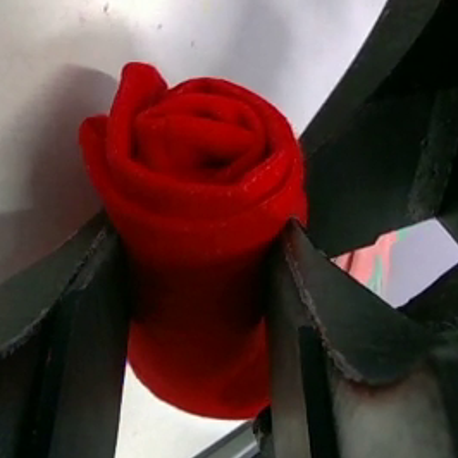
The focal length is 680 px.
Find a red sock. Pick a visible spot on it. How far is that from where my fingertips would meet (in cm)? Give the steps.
Where the fingertips would meet: at (201, 215), depth ≈ 14.9 cm
Red sock: at (197, 157), depth ≈ 12.0 cm
Ahead = object depth - fingertip depth = 12.0 - 14.9 = -2.9 cm
Right of the fingertips ≈ 0.0 cm
Down from the fingertips ≈ -1.4 cm
Distance = √(ahead² + right² + down²) = √((-2.9)² + 0.0² + (-1.4)²) = 3.2 cm
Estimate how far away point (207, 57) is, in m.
0.208
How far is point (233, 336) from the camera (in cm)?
13.5
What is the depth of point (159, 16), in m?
0.178
